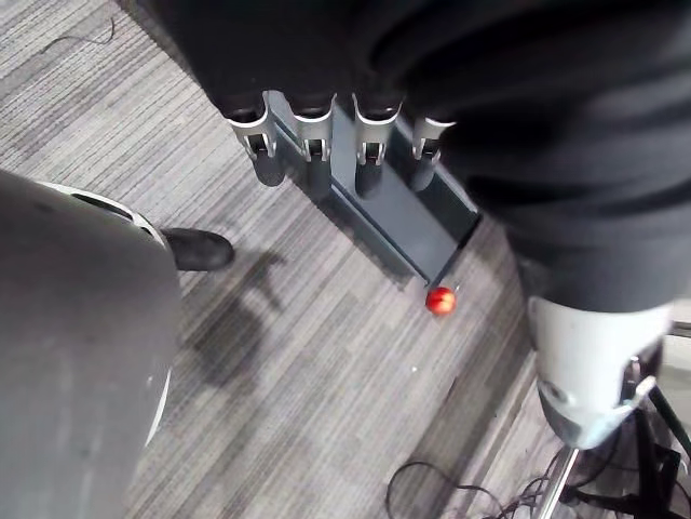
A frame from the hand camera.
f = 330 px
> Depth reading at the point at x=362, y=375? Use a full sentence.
From the viewpoint of this photo, the point at x=362, y=375 is 675mm away.
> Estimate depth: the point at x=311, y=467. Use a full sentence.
The camera is separated from the point at x=311, y=467 by 625mm.
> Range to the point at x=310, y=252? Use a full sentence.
The depth of the point at x=310, y=252 is 642mm.
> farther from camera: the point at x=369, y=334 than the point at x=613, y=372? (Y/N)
Y
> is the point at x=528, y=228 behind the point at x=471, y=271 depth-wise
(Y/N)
N
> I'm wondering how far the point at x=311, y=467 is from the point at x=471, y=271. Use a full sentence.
The distance of the point at x=471, y=271 from the point at x=311, y=467 is about 546mm.
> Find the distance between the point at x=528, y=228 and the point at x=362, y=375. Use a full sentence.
The direct distance between the point at x=528, y=228 and the point at x=362, y=375 works out to 645mm.
